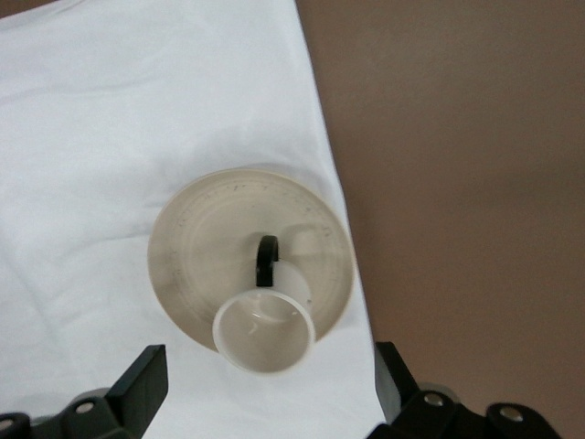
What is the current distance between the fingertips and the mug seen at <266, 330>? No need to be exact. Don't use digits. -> Twenty-five centimetres.
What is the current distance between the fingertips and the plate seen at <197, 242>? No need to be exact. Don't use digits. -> Twenty-six centimetres.
